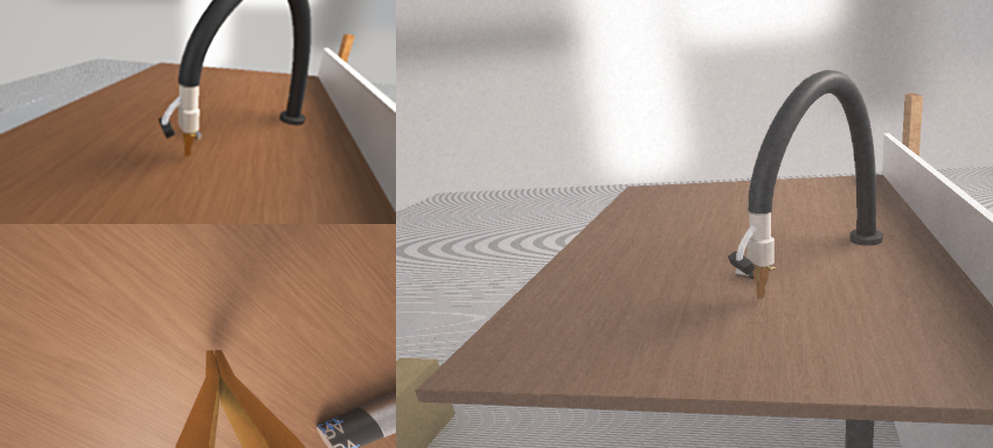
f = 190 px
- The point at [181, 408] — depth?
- 133 mm.
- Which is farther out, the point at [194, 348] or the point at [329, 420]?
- The point at [329, 420].
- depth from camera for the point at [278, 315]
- 113 mm.
